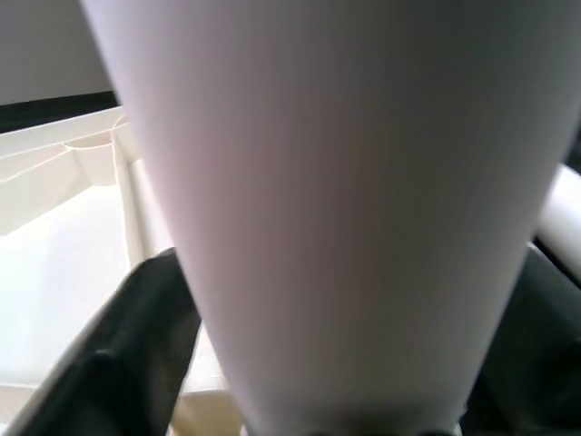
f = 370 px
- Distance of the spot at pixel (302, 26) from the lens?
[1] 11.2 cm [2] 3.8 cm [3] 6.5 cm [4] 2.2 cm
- [2]
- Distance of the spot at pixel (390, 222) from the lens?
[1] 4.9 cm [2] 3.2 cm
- [1]
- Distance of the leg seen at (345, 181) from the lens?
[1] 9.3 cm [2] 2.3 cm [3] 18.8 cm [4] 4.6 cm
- [4]
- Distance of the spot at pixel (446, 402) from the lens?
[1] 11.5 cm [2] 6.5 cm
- [2]
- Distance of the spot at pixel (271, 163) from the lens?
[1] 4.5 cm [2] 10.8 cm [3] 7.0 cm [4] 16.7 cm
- [1]
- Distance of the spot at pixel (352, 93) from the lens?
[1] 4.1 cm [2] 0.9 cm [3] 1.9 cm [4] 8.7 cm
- [1]
